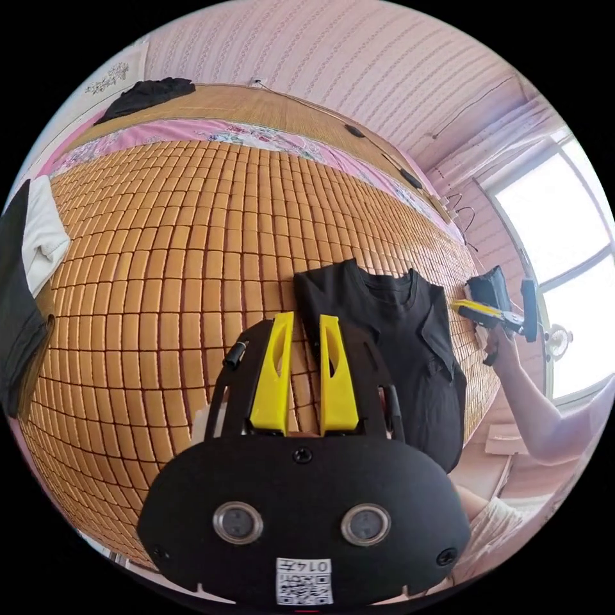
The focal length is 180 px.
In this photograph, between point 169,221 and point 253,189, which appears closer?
point 169,221

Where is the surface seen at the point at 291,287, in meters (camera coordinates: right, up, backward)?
(-0.023, 0.035, -0.236)

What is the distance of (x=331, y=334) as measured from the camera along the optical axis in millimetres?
101

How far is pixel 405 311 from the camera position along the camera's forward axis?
0.32m

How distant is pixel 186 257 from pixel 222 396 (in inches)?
7.51

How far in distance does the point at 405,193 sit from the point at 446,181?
49.03 inches

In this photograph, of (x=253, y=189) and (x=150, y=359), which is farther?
(x=253, y=189)

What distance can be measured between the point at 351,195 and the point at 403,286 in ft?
0.81

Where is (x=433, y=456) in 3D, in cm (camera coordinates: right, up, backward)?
(27.3, -31.2, -26.3)

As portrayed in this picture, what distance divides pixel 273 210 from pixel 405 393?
1.250 feet

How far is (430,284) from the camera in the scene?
0.41 m

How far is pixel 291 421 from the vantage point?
0.610 ft

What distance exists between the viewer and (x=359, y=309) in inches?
10.65

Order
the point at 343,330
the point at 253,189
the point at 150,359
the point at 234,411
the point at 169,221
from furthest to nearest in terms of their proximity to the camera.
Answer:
1. the point at 253,189
2. the point at 169,221
3. the point at 150,359
4. the point at 343,330
5. the point at 234,411

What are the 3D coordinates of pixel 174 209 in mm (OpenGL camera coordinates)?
(-191, 149, -186)

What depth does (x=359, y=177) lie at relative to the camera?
440 millimetres

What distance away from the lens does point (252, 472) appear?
4.0 cm

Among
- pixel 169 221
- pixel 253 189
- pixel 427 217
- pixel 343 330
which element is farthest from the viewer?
pixel 427 217

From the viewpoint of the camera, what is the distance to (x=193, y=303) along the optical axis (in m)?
0.17

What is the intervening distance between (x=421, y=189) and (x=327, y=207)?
0.89 meters

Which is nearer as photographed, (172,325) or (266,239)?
(172,325)

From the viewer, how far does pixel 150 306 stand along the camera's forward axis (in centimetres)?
14.9
